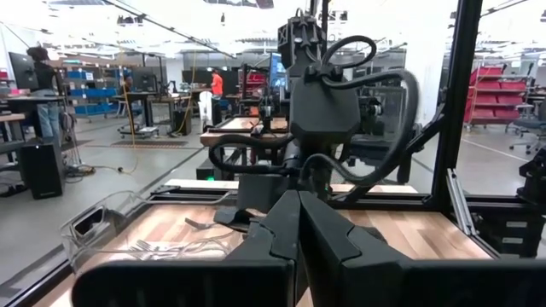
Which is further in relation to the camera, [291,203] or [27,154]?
[27,154]

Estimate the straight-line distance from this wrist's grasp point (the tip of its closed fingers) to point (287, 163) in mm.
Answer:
185

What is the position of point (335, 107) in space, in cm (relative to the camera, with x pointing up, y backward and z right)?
(4.2, -23.7, 5.2)

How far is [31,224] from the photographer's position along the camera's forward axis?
2341 millimetres

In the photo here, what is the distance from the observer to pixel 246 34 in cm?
498.8

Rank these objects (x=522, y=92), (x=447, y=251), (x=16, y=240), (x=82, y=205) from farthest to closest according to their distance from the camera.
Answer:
(x=522, y=92) → (x=82, y=205) → (x=16, y=240) → (x=447, y=251)

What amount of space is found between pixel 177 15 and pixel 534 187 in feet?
17.928

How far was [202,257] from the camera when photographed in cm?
48.7

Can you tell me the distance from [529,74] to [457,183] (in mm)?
6107

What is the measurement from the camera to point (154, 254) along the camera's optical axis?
48.9cm

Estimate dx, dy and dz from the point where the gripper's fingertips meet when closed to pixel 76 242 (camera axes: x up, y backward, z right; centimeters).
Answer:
(-12.1, -32.9, -32.9)

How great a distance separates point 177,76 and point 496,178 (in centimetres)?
525.2

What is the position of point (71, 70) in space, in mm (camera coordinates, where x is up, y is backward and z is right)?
(1531, -4902, -3651)

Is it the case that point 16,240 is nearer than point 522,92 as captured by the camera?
Yes

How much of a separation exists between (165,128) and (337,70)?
589.5 centimetres

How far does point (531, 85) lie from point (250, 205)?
666.3cm

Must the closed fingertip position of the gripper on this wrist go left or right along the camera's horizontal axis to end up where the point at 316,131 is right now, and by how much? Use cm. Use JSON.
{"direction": "right", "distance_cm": 2.5}

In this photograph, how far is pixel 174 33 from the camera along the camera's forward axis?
4983 mm

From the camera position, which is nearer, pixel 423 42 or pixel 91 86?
pixel 423 42

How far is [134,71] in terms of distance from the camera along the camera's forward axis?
5.102m

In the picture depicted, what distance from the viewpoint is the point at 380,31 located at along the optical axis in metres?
4.671

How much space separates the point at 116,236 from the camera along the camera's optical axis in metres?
0.559

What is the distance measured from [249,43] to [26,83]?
3301 millimetres

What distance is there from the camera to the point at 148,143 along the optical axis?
5.140 meters

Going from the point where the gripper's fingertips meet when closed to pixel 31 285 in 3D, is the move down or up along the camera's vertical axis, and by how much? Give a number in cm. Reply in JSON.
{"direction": "down", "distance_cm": 17.1}

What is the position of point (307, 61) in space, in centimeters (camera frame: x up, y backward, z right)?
(13.3, -39.2, 4.7)

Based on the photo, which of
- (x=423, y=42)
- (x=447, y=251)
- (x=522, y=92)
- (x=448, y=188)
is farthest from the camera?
(x=522, y=92)
